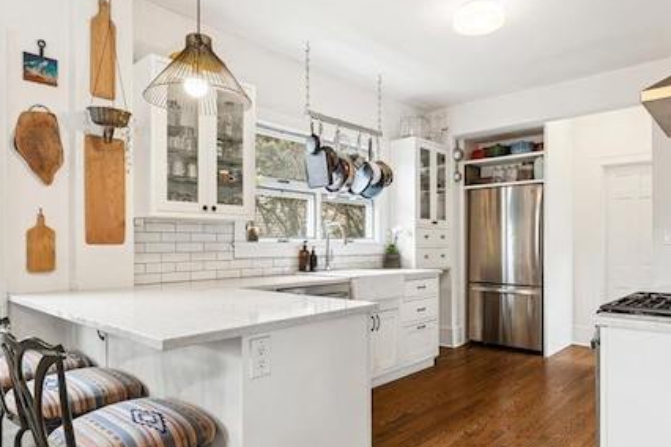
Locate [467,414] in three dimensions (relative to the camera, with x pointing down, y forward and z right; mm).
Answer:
(1277, 3135, 879)

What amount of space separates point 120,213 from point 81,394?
1297 mm

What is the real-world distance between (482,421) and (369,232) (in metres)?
2.20

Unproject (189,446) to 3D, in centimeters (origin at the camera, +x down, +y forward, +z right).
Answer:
(67, 143, -43)

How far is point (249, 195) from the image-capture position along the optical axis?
10.5 feet

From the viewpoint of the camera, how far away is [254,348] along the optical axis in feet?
4.86

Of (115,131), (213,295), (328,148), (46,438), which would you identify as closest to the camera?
(46,438)

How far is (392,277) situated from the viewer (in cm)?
383

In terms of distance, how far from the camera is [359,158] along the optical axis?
4111 millimetres

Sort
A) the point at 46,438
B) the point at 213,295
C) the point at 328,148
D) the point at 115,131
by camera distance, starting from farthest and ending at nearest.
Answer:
1. the point at 328,148
2. the point at 115,131
3. the point at 213,295
4. the point at 46,438

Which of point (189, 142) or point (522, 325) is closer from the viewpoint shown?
point (189, 142)

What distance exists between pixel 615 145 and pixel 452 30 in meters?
2.68

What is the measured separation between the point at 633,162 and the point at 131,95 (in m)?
4.66

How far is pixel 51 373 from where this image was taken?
6.06 ft

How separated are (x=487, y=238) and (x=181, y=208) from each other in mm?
3378

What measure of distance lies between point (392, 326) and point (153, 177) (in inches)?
85.5

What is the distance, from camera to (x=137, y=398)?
1790 millimetres

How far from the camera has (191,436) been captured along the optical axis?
1435 millimetres

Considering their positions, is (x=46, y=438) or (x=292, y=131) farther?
(x=292, y=131)

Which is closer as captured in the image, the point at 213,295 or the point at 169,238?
the point at 213,295

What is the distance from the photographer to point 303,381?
64.4 inches

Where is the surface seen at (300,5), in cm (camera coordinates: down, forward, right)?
(-136, 305, -22)

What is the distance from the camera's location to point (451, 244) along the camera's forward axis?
5119 millimetres
